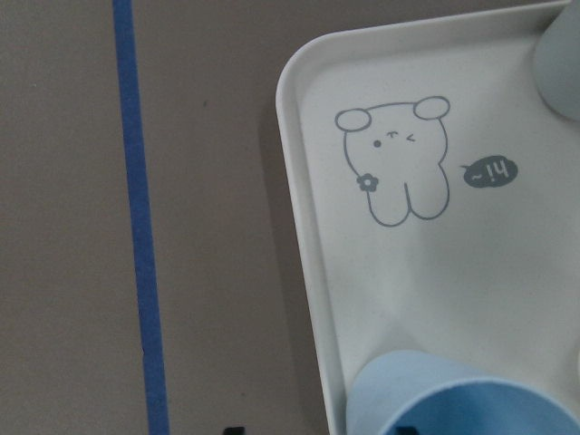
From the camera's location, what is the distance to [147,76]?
0.22 metres

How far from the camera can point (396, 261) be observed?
211 millimetres

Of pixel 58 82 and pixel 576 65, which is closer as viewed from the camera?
pixel 576 65

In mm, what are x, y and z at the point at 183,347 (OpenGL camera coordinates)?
(-53, -63, -207)

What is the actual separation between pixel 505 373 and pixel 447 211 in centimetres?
8.5

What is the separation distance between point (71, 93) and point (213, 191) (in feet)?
0.29

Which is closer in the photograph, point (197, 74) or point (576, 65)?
point (576, 65)

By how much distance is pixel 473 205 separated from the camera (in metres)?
0.21

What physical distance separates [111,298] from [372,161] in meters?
0.15

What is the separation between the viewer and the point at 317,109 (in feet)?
0.71

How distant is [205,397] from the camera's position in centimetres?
20.5

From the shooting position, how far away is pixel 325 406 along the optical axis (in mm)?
206

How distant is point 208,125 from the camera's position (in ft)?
0.71

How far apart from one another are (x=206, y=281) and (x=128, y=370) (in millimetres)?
57

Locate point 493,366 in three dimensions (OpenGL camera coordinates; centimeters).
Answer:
(10.1, -7.3, -20.9)

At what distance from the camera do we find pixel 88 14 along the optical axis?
0.722 ft

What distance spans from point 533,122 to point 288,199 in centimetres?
13.4

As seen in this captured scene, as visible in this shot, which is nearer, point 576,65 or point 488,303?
point 576,65

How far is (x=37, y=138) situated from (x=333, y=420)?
0.660 feet

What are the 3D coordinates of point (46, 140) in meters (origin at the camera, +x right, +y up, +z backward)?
(-0.124, 0.040, -0.214)

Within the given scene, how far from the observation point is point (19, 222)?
0.21m
